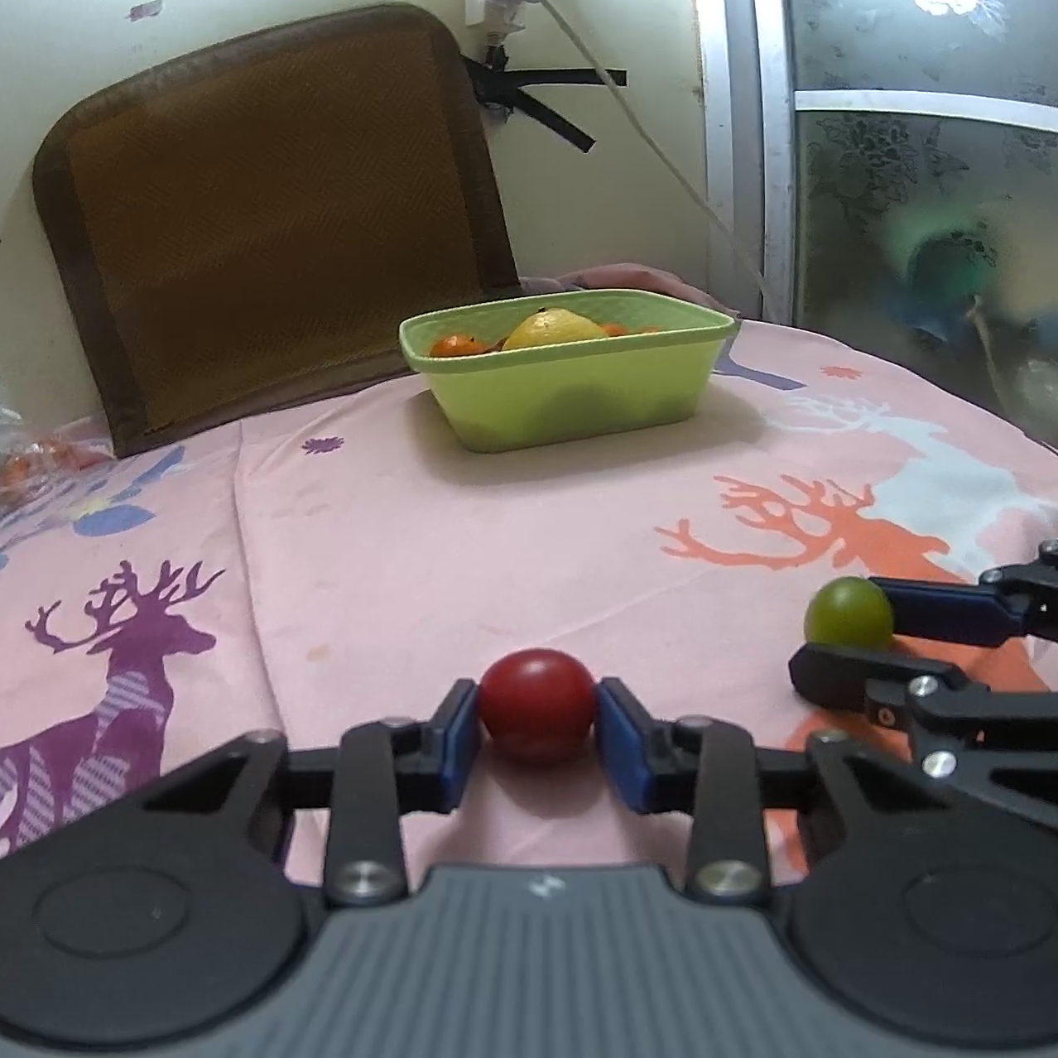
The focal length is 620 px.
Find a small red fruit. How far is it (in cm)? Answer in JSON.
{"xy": [537, 704], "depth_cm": 13.8}
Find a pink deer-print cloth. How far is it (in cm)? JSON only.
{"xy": [382, 561], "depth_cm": 23.2}
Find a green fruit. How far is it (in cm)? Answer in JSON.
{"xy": [848, 613], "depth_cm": 16.1}
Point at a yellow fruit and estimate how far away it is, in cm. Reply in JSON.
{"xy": [553, 328], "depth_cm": 29.4}
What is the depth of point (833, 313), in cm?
58.5
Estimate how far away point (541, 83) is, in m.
0.467
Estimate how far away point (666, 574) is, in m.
0.214
